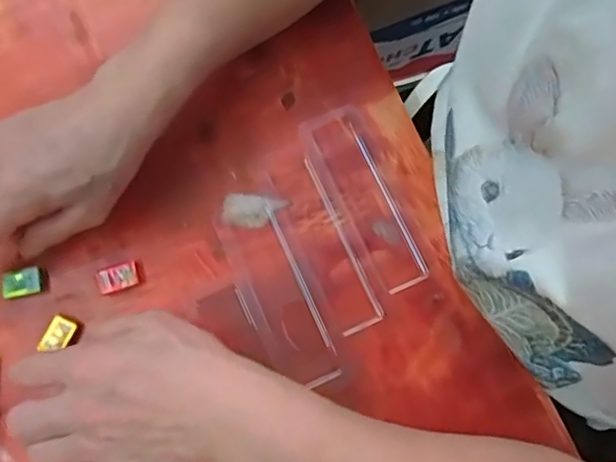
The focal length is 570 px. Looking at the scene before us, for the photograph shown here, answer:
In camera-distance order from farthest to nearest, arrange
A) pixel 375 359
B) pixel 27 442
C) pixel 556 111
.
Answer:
pixel 375 359 > pixel 27 442 > pixel 556 111

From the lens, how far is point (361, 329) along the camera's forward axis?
1.193 ft

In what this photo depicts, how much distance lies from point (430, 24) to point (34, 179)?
78.9 centimetres

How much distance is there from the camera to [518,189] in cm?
29.7

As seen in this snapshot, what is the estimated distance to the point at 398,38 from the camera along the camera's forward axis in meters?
0.952

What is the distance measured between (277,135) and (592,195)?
0.213 metres

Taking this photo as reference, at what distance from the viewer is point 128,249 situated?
383mm

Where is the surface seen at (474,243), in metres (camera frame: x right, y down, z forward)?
(0.095, 0.007, 0.323)

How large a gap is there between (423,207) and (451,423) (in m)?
0.141

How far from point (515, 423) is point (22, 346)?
32.1 cm

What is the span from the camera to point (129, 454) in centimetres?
29.2

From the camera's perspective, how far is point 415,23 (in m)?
0.915

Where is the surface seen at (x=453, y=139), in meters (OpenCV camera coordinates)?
(0.083, -0.052, 0.323)

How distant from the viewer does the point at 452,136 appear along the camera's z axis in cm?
32.6

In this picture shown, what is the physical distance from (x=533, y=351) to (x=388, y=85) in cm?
20.6

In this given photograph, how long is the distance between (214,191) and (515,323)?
212mm

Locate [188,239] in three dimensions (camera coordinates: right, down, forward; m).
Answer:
(-0.081, 0.006, 0.385)

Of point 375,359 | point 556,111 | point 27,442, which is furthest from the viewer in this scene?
point 375,359

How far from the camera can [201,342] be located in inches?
11.76

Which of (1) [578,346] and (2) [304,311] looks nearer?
(1) [578,346]

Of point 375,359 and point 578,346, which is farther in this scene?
point 375,359

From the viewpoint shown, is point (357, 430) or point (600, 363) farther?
point (600, 363)

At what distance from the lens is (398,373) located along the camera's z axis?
36.6 cm
